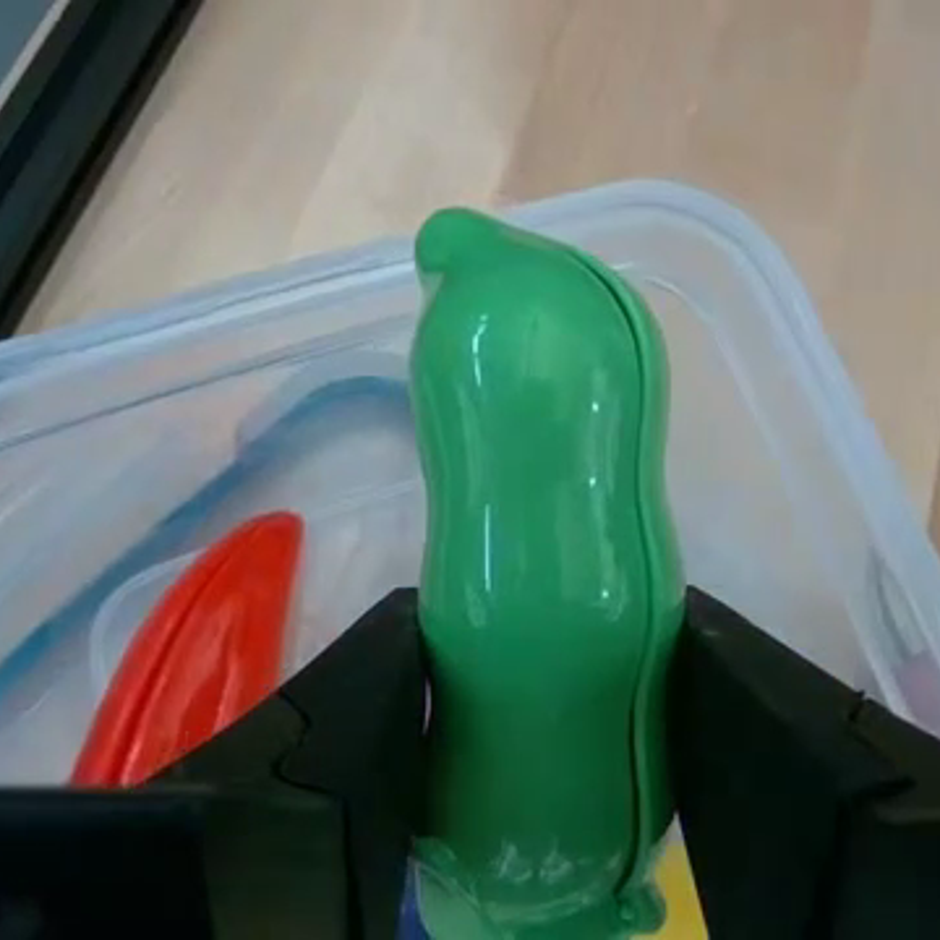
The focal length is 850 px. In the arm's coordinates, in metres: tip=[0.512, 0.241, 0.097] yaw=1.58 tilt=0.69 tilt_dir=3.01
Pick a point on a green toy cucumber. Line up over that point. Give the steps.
Green toy cucumber: pixel (552, 573)
Going straight down, the gripper lands at: (543, 626)
Gap right in the image ≈ -0.005 m
Gap up in the image ≈ 0.001 m
Image right, in the arm's axes = (cos(yaw), sin(yaw)) = (cos(1.58), sin(1.58)) = (-0.009, 1.000)
Image up, in the arm's axes = (-sin(yaw), cos(yaw)) = (-1.000, -0.009)
Move = gap right × image right + gap up × image up = -0.005 × (-0.009, 1.000) + 0.001 × (-1.000, -0.009) = (-0.001, -0.005) m
New position = tip + move = (0.512, 0.241) + (-0.001, -0.005) = (0.511, 0.236) m
Length of the move = √((-0.001)² + (-0.005)²) = 0.005 m
Lined up already (within 0.02 m)? 0.005 < 0.02, so yes
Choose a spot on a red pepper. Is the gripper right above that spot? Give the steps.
Red pepper: pixel (199, 664)
Going straight down, the gripper lands at: (543, 626)
Gap right in the image ≈ -0.054 m
Gap up in the image ≈ 0.001 m
Image right, in the arm's axes = (cos(yaw), sin(yaw)) = (cos(1.58), sin(1.58)) = (-0.009, 1.000)
Image up, in the arm's axes = (-sin(yaw), cos(yaw)) = (-1.000, -0.009)
Move = gap right × image right + gap up × image up = -0.054 × (-0.009, 1.000) + 0.001 × (-1.000, -0.009) = (-0.001, -0.054) m
New position = tip + move = (0.512, 0.241) + (-0.001, -0.054) = (0.511, 0.187) m
Length of the move = √((-0.001)² + (-0.054)²) = 0.054 m
Lined up (within 0.02 m)? 0.054 ≥ 0.02, so no
